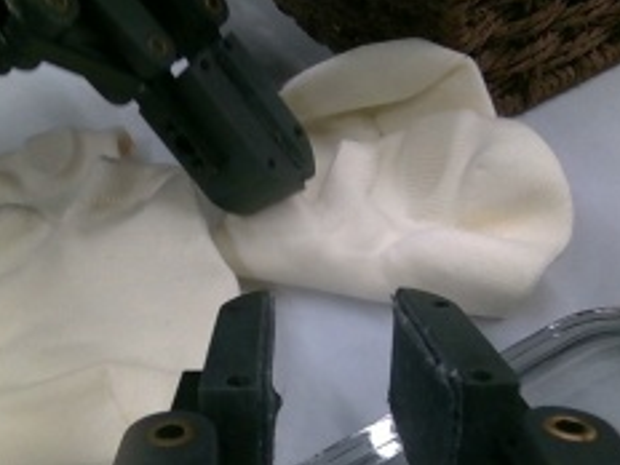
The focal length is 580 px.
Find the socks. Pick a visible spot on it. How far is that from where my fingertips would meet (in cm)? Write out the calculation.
Where the fingertips would meet: pixel (328, 337), depth ≈ 11.2 cm
Socks: pixel (426, 185), depth ≈ 14.3 cm
Forward = object depth - fingertip depth = 14.3 - 11.2 = 3.1 cm
Right of the fingertips ≈ 2.6 cm
Down from the fingertips ≈ -3.6 cm
Straight-line distance = √(forward² + right² + down²) = √(3.1² + 2.6² + (-3.6)²) = 5.4 cm
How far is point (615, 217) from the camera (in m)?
0.160
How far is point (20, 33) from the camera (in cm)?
10.9
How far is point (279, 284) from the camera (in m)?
0.163
